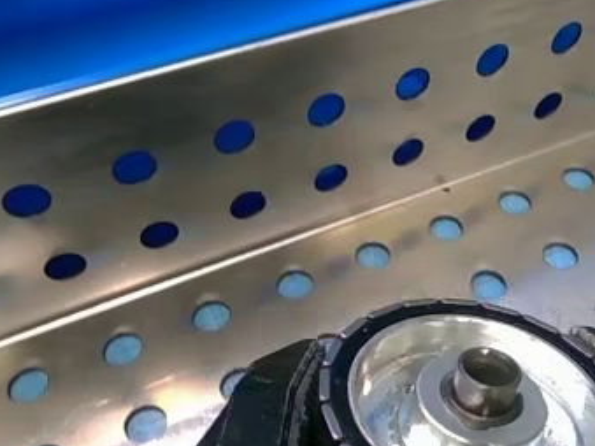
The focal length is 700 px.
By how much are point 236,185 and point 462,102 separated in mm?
45

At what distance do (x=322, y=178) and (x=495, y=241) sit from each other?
0.037 meters

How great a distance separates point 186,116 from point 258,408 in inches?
1.96

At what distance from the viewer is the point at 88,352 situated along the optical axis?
0.121 metres

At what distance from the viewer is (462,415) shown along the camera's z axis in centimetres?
7.3

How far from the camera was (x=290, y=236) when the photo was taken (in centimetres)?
13.5

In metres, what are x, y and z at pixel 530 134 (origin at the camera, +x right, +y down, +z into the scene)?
(0.049, -0.019, 0.142)

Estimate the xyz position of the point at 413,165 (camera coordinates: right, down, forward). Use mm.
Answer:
(23, -11, 135)

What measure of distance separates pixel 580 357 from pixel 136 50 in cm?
7.3

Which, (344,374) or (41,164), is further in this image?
(41,164)

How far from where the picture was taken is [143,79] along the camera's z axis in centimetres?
10.0

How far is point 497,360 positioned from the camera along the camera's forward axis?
0.074 m

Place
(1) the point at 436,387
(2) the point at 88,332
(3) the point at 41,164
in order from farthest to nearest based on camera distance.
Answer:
(2) the point at 88,332 > (3) the point at 41,164 > (1) the point at 436,387

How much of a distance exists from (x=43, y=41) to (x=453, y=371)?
70 mm

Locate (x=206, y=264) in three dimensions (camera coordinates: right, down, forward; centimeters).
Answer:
(-1.7, 0.8, 13.0)

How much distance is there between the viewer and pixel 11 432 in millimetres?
109

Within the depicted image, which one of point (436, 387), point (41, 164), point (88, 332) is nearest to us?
point (436, 387)

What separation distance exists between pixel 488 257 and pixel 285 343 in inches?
1.69

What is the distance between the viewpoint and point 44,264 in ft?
0.373

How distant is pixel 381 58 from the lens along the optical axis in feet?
0.374

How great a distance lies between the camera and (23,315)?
119mm

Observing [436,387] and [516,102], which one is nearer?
[436,387]
